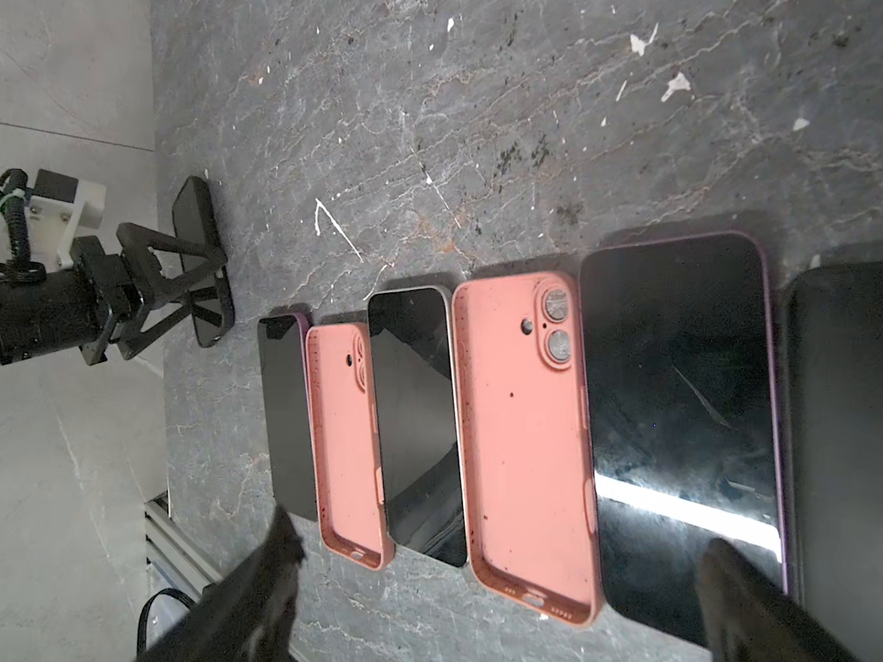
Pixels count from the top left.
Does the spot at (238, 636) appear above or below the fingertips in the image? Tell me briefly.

The spot at (238, 636) appears below the fingertips in the image.

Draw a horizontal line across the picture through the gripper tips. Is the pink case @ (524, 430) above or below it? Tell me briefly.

The pink case @ (524, 430) appears above the gripper tips in the picture.

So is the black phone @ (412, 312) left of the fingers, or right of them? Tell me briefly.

Left, judging by the image.

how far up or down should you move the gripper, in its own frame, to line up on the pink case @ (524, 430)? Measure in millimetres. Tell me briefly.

Move 68 mm down.

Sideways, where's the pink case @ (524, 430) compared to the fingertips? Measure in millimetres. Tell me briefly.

From here, 15 mm to the right.

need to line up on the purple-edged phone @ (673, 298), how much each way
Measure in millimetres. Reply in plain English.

70 mm to the right and 8 mm up, then it's aligned.

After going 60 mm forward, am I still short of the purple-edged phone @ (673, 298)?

Yes

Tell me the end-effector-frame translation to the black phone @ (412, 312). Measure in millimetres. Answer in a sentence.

The gripper should go 47 mm to the left, 36 mm down and 168 mm forward.

